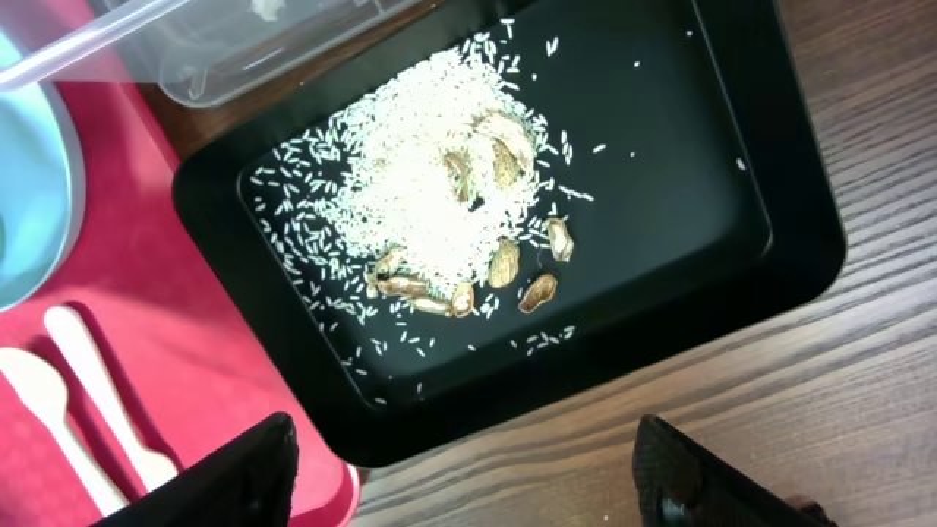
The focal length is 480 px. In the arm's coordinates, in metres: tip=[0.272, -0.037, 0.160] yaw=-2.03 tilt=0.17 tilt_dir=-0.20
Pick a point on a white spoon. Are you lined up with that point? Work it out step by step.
White spoon: at (34, 378)
Going straight down, the gripper lands at: (479, 248)
Offset right in the image ≈ -0.273 m
Offset up in the image ≈ -0.088 m
Image right, in the arm's axes = (cos(yaw), sin(yaw)) = (cos(-2.03), sin(-2.03)) = (-0.443, -0.896)
Image up, in the arm's axes = (-sin(yaw), cos(yaw)) = (0.896, -0.443)
Move = offset right × image right + offset up × image up = -0.273 × (-0.443, -0.896) + (-0.088) × (0.896, -0.443) = (0.042, 0.284) m
New position = tip + move = (0.272, -0.037) + (0.042, 0.284) = (0.314, 0.247) m
Distance to move = √(0.042² + 0.284²) = 0.287 m
Lined up (within 0.02 m)? 0.287 ≥ 0.02, so no
